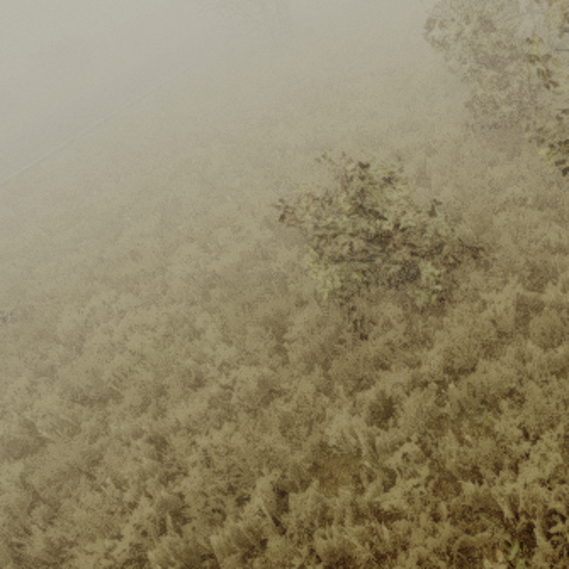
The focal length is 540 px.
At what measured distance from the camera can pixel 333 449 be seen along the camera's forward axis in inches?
237

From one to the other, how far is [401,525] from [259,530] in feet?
4.84

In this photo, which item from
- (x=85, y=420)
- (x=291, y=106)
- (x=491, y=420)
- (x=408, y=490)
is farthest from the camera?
(x=291, y=106)

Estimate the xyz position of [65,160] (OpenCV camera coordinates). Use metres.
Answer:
(-7.39, -4.46, 19.96)

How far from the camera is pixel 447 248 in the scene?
6603 millimetres

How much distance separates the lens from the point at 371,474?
5.90 meters

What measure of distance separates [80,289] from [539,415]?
867cm

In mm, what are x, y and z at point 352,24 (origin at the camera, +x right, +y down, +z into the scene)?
(2931, -11335, 22112)

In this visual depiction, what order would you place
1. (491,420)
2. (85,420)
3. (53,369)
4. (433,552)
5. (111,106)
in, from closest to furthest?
1. (433,552)
2. (491,420)
3. (85,420)
4. (53,369)
5. (111,106)

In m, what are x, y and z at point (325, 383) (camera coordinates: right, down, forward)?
(0.57, 1.18, 7.10)

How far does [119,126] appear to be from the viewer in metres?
20.7

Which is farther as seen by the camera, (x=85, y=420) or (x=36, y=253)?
(x=36, y=253)

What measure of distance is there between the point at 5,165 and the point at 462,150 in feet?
63.7

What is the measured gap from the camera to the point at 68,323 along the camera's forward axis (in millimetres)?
10132

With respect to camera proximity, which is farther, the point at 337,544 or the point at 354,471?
the point at 354,471

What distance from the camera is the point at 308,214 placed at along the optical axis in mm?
6735

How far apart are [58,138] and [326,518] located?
2216 centimetres

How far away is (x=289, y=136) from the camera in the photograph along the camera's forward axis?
1294cm

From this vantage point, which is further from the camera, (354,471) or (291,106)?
(291,106)

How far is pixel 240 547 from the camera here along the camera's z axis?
5880 mm

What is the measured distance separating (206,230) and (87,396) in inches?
152

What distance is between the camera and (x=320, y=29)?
22881mm
